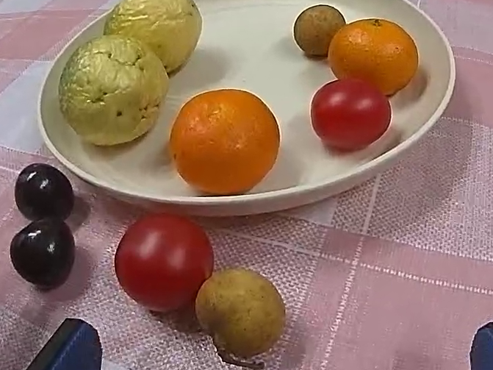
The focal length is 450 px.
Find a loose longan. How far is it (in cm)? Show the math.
Position in the image: (241, 312)
Endpoints: (206, 281), (273, 346)
Size in the image = sqrt((273 - 206)^2 + (346 - 281)^2) = 93 px
Physical size: about 2.6 cm
Depth = focal length * physical size / size in the image = 450 * 2.6 / 93 = 12.6 cm
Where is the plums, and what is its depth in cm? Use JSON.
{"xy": [42, 253], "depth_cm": 13.8}
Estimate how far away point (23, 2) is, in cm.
34.0
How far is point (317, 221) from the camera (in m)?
0.16
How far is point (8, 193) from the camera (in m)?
0.18
